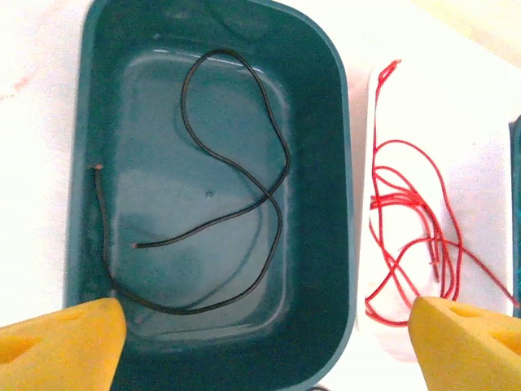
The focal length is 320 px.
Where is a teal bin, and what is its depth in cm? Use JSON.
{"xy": [275, 340], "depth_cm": 22.9}
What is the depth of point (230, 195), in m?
0.246
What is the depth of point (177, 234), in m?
0.228
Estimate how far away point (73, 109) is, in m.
0.213
